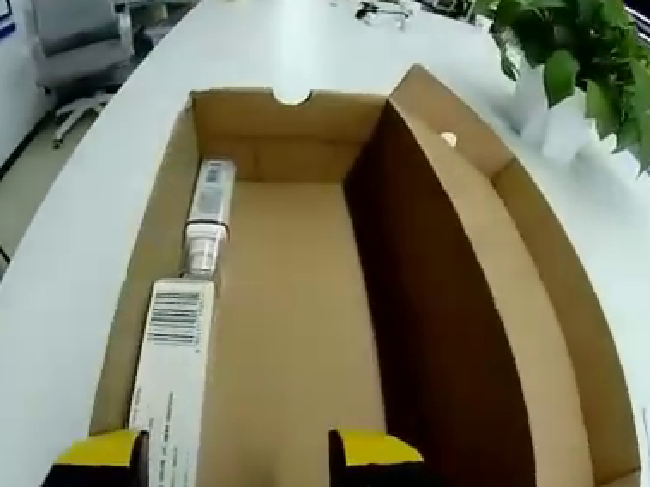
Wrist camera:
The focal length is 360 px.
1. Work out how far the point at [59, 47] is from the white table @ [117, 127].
Approximately 1.863 meters
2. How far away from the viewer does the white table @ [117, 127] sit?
Approximately 0.356 meters
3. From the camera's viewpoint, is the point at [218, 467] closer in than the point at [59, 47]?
Yep
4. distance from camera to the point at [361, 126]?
Approximately 0.279 meters
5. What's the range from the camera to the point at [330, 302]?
Approximately 0.235 meters
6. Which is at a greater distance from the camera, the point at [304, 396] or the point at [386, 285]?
The point at [386, 285]
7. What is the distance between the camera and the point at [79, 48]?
Approximately 1.475 meters
